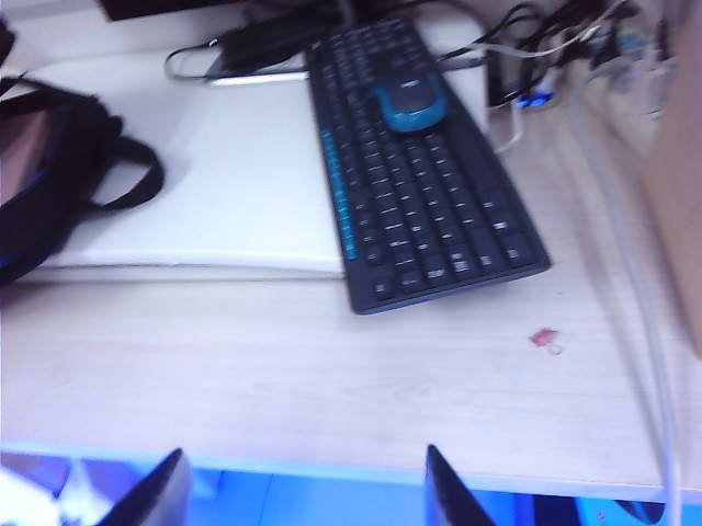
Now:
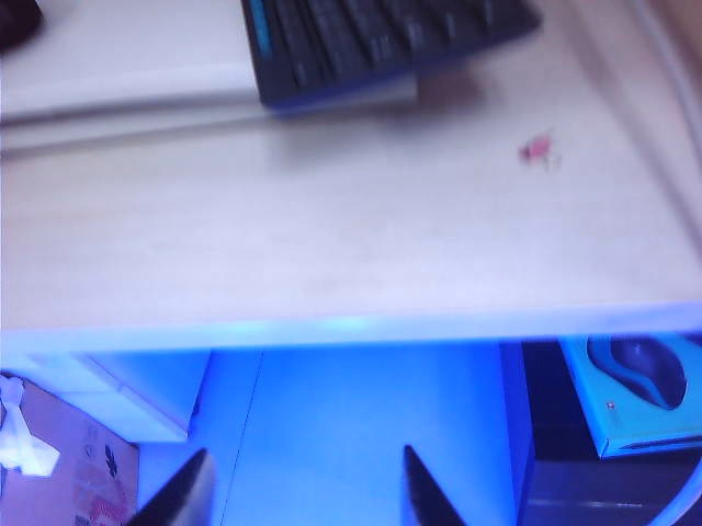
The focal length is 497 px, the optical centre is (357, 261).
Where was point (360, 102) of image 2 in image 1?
hidden
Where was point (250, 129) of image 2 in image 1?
[323, 284]
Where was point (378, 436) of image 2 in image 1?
[391, 508]
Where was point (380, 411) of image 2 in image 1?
hidden
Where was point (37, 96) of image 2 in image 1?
[167, 253]
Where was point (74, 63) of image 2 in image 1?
[194, 225]
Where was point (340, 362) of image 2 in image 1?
hidden
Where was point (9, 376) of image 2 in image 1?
hidden
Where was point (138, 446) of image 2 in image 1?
hidden
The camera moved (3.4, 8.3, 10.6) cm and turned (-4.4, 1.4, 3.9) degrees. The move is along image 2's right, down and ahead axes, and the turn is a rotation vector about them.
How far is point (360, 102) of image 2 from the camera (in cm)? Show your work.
In image 1: hidden, so can't triangulate
Depth ≈ 33.5 cm
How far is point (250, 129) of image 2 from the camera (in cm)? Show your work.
In image 1: (323, 284)
Lens distortion: small
Corrected for the turn = (323, 284) rotated by (4.4, -1.4, -3.9) degrees = (311, 249)
Disparity in y = 249 - 129 = 120 px
Pixels from centre = 249 - 261 = -12 px
Depth = (focal length × move down - pixels from centre × move ahead) / disparity = (497 × 8.3 - (-12) × 10.6) / 120 = (4125.1 - (-127.2)) / 120 = 4252.3 / 120 = 35.4 cm
